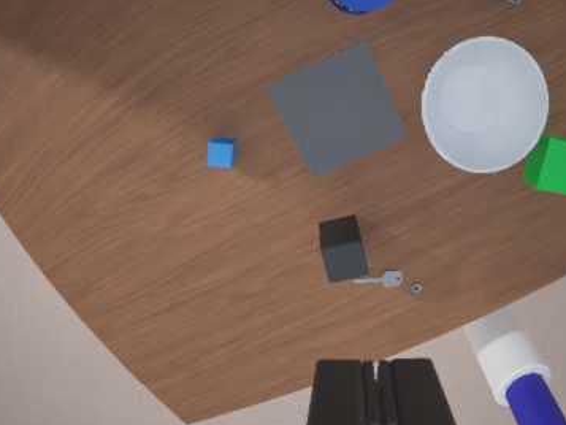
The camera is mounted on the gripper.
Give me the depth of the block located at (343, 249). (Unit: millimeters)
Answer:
~347 millimeters
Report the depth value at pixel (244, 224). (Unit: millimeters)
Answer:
~405 millimeters
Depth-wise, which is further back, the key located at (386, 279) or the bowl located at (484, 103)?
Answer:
the key
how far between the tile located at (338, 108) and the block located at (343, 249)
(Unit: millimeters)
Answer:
~123 millimeters
